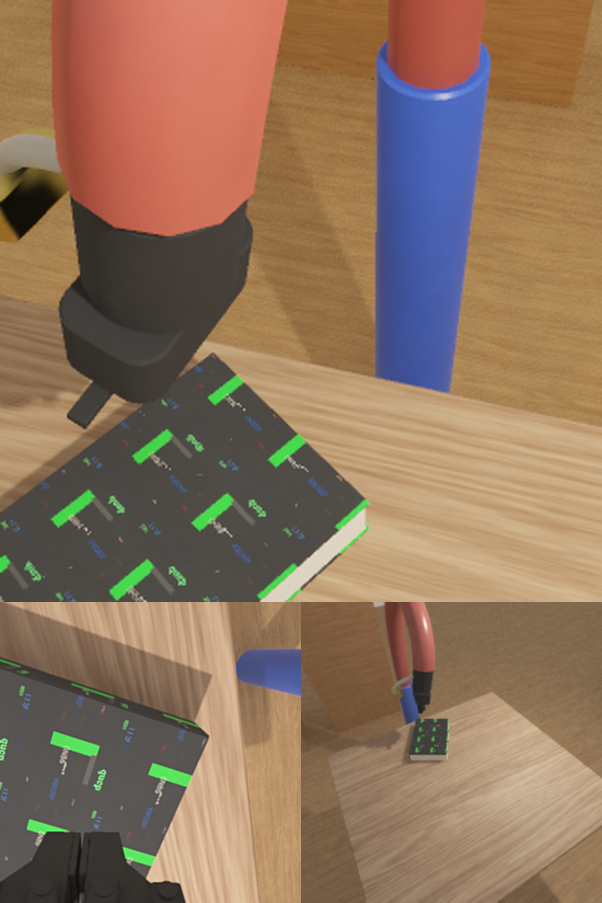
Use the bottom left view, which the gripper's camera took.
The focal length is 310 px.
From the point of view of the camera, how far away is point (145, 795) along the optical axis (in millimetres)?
177

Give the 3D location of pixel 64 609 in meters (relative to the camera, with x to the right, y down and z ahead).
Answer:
(-0.049, -0.082, 0.175)

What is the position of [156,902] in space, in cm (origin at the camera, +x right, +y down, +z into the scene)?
(0.1, 3.5, 7.2)

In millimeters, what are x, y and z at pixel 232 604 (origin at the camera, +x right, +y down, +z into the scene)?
(208, -384, 860)

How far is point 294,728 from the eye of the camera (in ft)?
3.23

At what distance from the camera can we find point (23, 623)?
175mm

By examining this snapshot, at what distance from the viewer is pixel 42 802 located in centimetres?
17.2

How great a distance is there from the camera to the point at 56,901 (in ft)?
0.23

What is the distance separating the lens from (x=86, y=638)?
7.13 inches

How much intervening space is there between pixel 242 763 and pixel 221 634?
82mm

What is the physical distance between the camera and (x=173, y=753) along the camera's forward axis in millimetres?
171

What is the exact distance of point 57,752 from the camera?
16.4 cm

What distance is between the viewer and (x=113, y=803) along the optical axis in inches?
6.94
